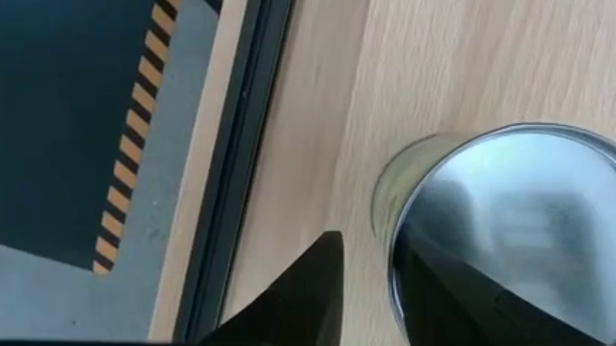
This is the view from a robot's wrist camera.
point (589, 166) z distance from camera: 103 millimeters.
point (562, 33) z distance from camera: 188 millimeters.
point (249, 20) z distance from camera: 225 millimeters.
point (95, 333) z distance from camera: 1019 millimeters.
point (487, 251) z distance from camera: 105 millimeters.
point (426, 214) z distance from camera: 109 millimeters.
